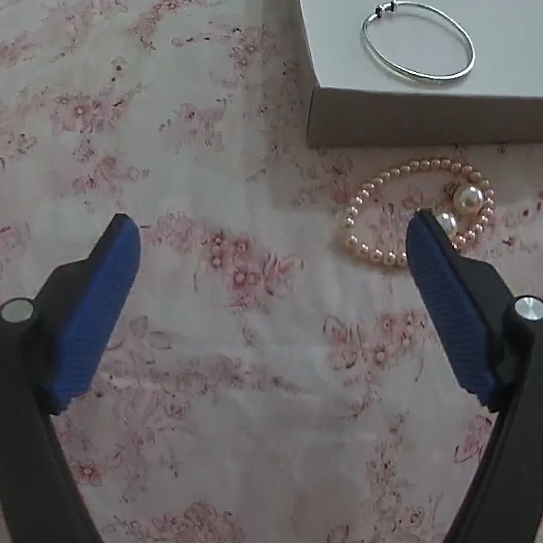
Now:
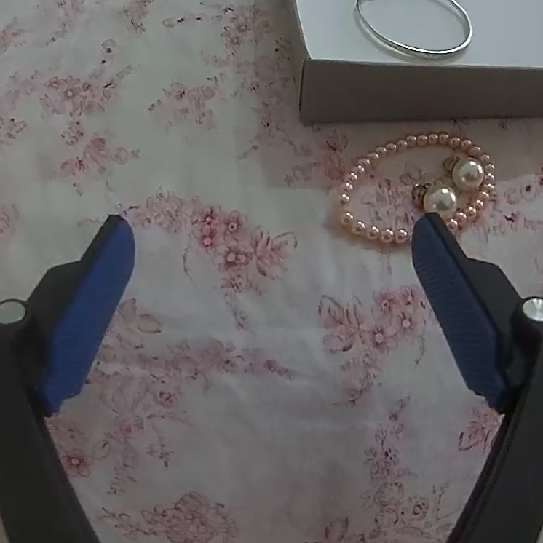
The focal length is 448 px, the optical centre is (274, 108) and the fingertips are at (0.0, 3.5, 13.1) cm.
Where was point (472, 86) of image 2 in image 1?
[473, 112]
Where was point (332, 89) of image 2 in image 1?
[339, 114]
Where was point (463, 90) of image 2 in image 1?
[465, 116]
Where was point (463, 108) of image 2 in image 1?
[464, 133]
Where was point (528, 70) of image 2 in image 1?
[530, 99]
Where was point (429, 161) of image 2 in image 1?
[431, 185]
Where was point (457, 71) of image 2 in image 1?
[460, 98]
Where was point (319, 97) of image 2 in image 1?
[326, 121]
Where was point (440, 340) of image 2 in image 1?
[439, 356]
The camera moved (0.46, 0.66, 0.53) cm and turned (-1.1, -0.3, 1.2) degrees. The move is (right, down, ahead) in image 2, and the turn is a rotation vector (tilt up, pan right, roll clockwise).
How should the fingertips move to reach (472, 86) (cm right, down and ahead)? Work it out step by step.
In image 1: (473, 112)
Lens distortion: too large to triangulate
Depth by eye ≈ 18.0 cm
Right of the camera ≈ 8.5 cm
Down from the camera ≈ -1.0 cm
Offset = (right, down, depth) - fingertips = (8.5, -1.0, 18.0) - (0.0, 3.5, 13.1) = (8.5, -4.5, 4.9) cm
Between the fingers? no
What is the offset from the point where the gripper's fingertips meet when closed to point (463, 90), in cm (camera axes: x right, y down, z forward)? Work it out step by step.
In image 1: (465, 116)
Lens distortion: too large to triangulate
Depth by eye ≈ 18.3 cm
Right of the camera ≈ 8.2 cm
Down from the camera ≈ -0.8 cm
Offset = (right, down, depth) - fingertips = (8.2, -0.8, 18.3) - (0.0, 3.5, 13.1) = (8.2, -4.3, 5.2) cm
Between the fingers? no
